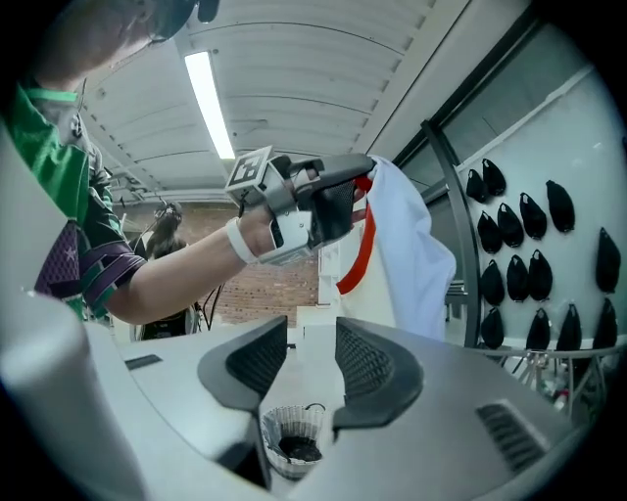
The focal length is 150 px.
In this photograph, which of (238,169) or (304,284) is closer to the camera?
(238,169)

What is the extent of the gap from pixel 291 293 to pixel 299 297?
161mm

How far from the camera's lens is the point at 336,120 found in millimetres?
1405

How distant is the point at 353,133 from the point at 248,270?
2604 millimetres

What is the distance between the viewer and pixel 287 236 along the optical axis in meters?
0.16

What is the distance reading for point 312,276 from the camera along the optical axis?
260.0 cm

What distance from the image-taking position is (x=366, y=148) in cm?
156.0

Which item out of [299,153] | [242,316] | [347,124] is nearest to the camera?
[347,124]

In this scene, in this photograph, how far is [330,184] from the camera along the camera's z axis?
173mm

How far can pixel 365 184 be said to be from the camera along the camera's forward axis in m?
0.18

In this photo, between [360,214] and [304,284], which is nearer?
[360,214]

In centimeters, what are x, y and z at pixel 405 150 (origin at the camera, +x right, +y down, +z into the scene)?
(110.0, -110.1, 136.1)

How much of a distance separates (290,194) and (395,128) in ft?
5.70

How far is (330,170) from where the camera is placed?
161 millimetres

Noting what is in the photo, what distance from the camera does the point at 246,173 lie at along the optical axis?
16.6cm

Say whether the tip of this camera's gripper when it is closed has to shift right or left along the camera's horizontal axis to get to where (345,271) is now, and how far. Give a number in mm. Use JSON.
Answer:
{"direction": "right", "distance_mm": 383}

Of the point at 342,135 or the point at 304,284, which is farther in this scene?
the point at 304,284

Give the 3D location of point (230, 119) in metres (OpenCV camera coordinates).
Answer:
(-0.942, -1.504, 1.325)

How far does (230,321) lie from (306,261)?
170.1cm

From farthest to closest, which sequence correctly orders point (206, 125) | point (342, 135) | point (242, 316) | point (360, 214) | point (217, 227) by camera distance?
1. point (217, 227)
2. point (242, 316)
3. point (342, 135)
4. point (206, 125)
5. point (360, 214)

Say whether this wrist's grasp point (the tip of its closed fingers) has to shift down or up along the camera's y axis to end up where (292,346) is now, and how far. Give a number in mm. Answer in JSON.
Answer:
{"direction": "down", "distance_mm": 1693}

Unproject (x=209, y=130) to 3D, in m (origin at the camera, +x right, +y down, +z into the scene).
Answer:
(-0.999, -1.145, 1.080)

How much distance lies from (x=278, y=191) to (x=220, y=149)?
1.85m

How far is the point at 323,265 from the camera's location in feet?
7.36

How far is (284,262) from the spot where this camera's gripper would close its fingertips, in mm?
87

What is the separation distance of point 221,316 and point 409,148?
11.907ft

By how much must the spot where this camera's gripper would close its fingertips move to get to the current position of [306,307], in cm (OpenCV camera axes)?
(-5.1, 95.7, 218.5)
